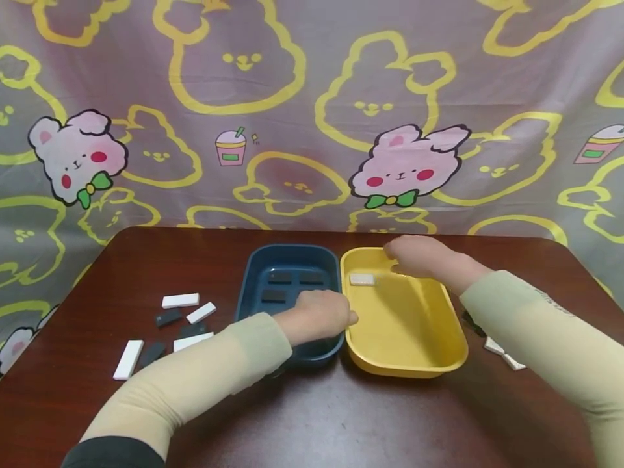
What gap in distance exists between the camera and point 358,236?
2.460 ft

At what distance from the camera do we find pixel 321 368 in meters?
0.472

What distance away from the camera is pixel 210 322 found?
20.27 inches

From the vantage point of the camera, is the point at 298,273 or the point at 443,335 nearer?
the point at 443,335

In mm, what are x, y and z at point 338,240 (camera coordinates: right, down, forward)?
(61, 18, 746)

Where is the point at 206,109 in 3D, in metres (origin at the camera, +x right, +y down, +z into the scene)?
(-0.171, -0.225, 0.481)

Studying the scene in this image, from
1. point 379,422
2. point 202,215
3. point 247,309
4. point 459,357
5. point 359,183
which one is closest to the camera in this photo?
point 379,422

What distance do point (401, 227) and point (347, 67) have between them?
1.282ft

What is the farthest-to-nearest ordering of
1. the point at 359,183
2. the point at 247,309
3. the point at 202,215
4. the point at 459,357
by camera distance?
the point at 202,215 → the point at 359,183 → the point at 247,309 → the point at 459,357

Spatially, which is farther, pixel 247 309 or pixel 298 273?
pixel 298 273

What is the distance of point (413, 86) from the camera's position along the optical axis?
467mm

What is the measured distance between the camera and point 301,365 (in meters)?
0.472

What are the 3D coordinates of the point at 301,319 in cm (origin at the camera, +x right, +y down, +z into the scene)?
(-1.3, 11.4, 37.2)

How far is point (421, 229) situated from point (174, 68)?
0.588 metres

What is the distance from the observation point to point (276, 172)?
23.20 inches

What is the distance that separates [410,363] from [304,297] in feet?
0.623

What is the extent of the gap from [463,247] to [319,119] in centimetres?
49.3

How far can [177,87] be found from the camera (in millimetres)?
445

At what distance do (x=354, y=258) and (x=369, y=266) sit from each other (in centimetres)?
3.3

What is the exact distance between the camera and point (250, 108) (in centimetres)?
48.1

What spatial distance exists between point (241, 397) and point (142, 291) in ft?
1.033

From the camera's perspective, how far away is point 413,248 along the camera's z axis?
45.5 cm
